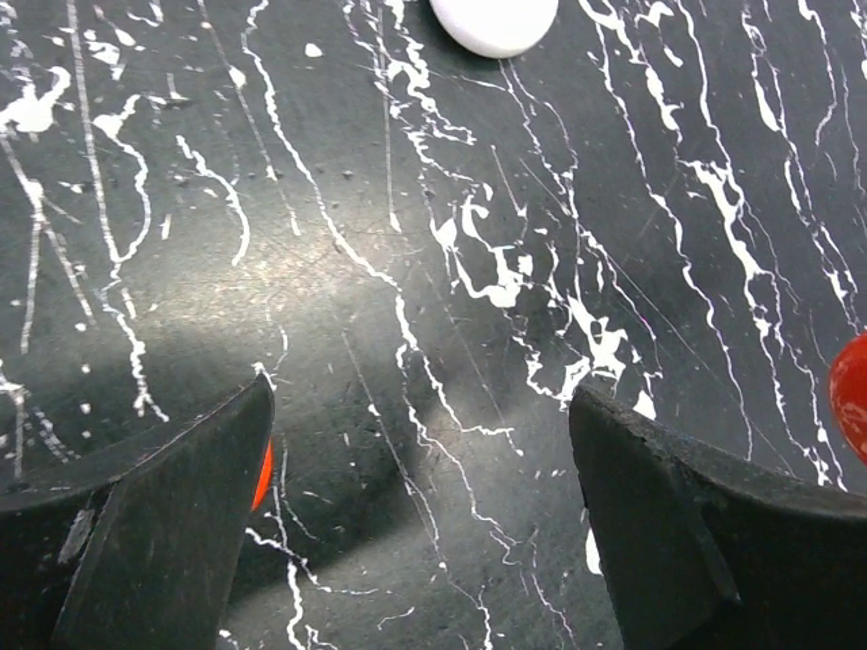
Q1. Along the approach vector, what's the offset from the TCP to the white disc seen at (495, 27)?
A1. 11.9 centimeters

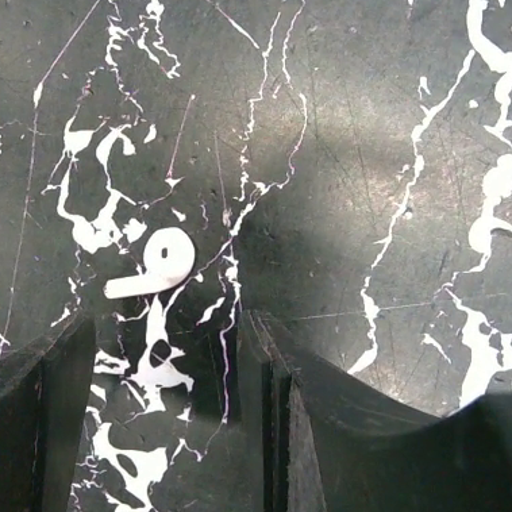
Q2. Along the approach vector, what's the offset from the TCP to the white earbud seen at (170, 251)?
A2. 2.6 centimeters

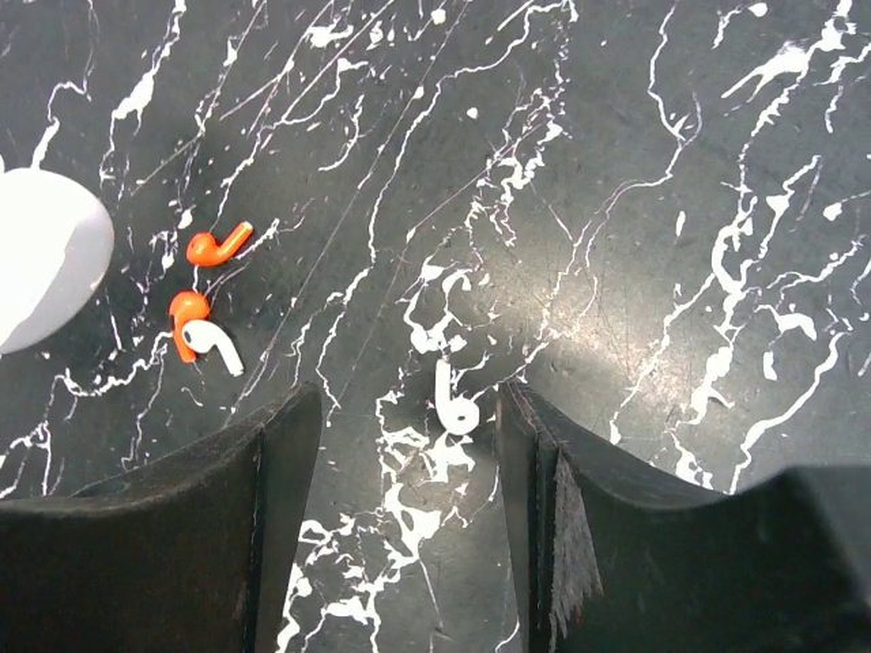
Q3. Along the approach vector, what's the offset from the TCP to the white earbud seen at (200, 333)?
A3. 7.4 centimeters

